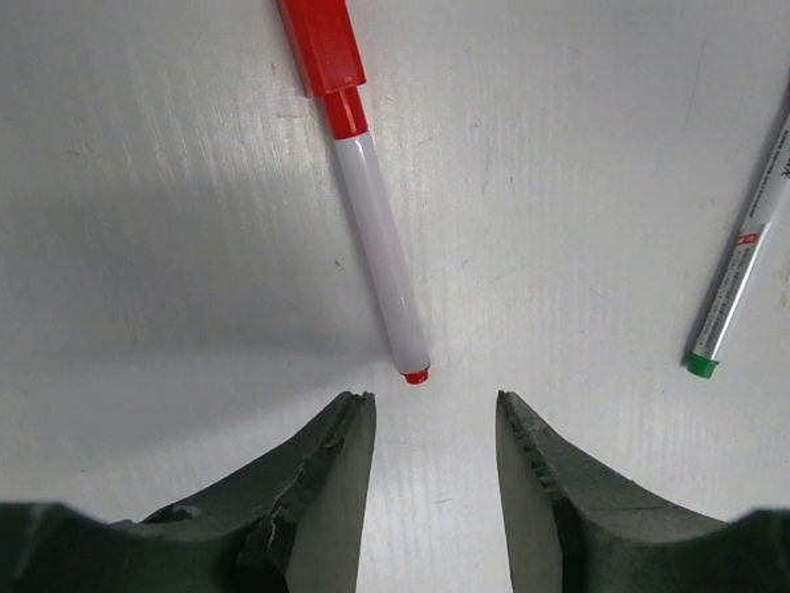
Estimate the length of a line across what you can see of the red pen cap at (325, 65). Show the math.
Actual size: about 1.3 cm
Edge pixels: (300, 73), (358, 55)
Apparent size = sqrt((358 - 300)^2 + (73 - 55)^2) = 61 px
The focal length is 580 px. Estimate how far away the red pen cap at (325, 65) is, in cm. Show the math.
Depth = focal length * actual size / apparent size = 580 * 1.3 / 61 = 12.4 cm
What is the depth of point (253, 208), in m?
0.137
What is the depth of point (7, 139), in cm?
11.4
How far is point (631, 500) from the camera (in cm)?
7.5
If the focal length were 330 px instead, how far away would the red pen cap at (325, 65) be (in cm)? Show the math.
Depth = focal length * actual size / apparent size = 330 * 1.3 / 61 = 7.0 cm
